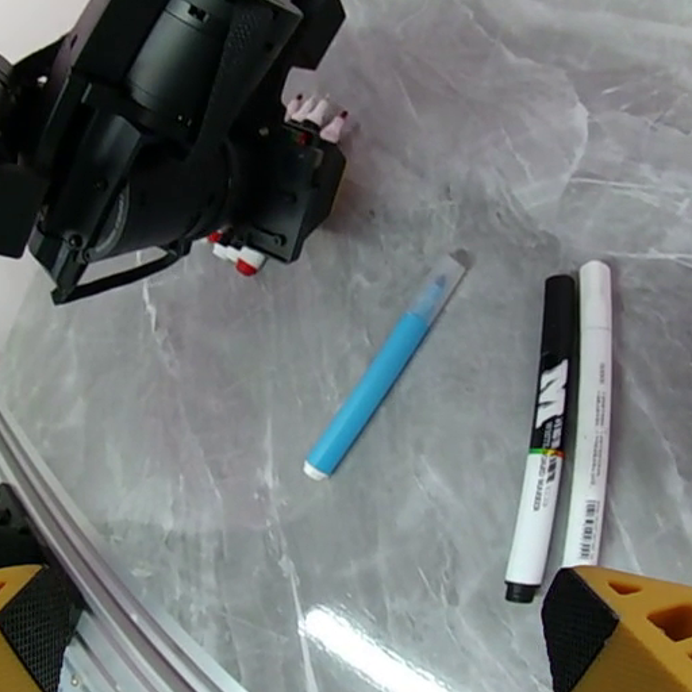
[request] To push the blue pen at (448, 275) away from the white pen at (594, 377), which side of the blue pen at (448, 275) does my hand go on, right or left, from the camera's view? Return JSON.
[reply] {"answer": "right"}
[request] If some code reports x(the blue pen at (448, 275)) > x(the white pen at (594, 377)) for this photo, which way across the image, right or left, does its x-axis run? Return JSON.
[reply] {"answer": "left"}
